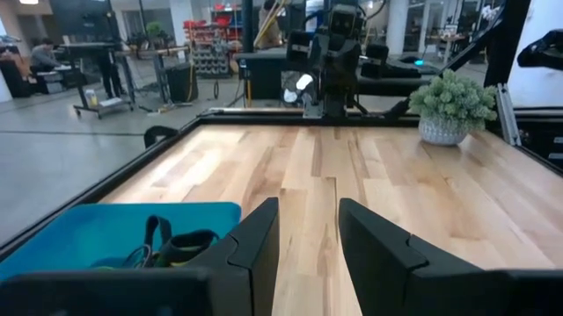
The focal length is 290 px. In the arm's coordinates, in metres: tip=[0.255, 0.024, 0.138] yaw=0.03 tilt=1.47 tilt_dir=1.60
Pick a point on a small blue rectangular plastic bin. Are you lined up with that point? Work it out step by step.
Small blue rectangular plastic bin: at (97, 232)
Where the gripper would land if lowered straight down: below the picture
Error right in the picture ≈ -0.213 m
Error up in the picture ≈ 0.147 m
Picture right, in the arm's axes = (cos(yaw), sin(yaw)) = (cos(0.03), sin(0.03)) = (1.000, 0.030)
Picture up, in the arm's axes = (-sin(yaw), cos(yaw)) = (-0.030, 1.000)
Move = error right · picture right + error up · picture up = -0.213 · (1.000, 0.030) + 0.147 · (-0.030, 1.000) = (-0.217, 0.141) m
Goal = tip + move = (0.255, 0.024) + (-0.217, 0.141) = (0.038, 0.165) m
Length of the move = √((-0.217)² + 0.141²) = 0.259 m
Lined up (within 0.02 m)? 0.259 ≥ 0.02, so no
